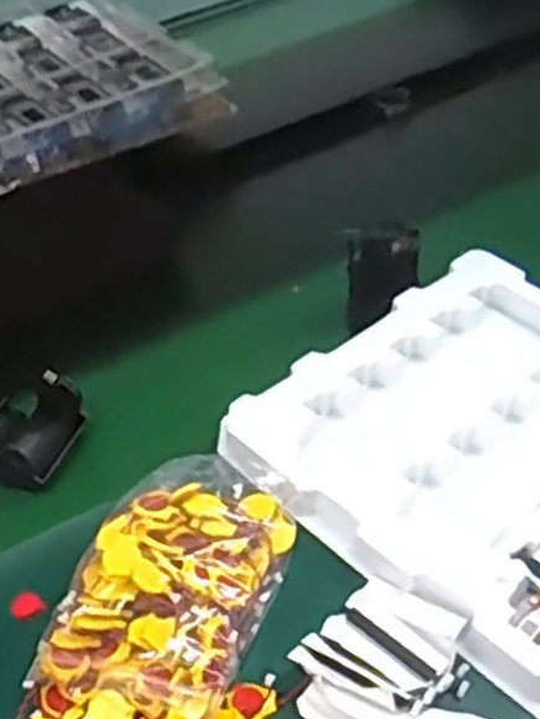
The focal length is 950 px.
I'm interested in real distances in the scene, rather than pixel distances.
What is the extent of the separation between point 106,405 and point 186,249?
0.182 meters

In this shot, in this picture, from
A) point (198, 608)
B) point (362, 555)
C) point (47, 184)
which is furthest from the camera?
point (47, 184)

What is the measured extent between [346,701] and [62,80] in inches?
25.57

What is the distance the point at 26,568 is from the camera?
50.1 cm

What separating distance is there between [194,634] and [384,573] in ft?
0.368

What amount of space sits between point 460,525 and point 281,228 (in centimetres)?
33.3

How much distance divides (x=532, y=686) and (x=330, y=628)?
0.098 m

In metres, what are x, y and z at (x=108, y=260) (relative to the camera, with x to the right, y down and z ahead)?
(-0.125, -0.075, 0.734)

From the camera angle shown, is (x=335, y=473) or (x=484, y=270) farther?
(x=484, y=270)

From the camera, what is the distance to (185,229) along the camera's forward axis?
763 mm

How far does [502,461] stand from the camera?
55.8cm

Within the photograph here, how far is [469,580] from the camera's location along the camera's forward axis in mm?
491

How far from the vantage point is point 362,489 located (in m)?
0.542

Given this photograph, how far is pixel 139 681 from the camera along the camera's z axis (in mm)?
439

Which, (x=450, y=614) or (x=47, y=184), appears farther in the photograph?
(x=47, y=184)

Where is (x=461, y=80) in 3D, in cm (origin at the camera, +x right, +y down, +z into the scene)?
(18.3, -26.5, 96.9)

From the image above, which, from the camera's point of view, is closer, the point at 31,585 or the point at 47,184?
the point at 31,585

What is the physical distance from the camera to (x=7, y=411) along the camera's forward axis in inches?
23.58

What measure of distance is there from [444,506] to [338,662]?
12.9cm

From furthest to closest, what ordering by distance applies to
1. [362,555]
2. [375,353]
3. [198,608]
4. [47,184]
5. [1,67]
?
[1,67] > [47,184] > [375,353] > [362,555] > [198,608]

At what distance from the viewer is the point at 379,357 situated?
616mm

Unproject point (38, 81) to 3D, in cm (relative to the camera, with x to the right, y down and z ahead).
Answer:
(-21.1, -25.0, 88.0)

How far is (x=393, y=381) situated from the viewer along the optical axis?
1.988ft
